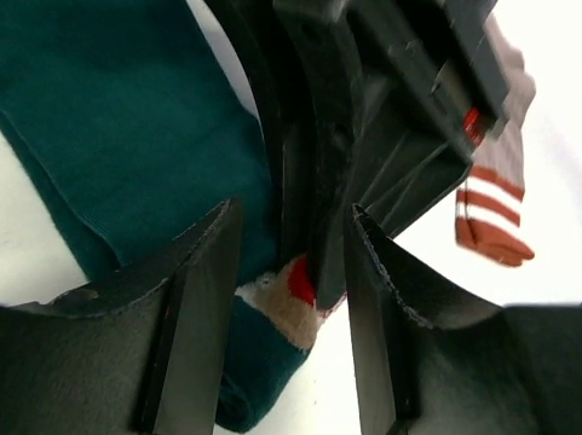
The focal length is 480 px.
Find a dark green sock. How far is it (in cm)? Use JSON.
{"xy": [84, 80], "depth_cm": 16.3}
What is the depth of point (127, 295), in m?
0.075
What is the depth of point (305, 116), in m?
0.163
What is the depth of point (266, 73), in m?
0.149
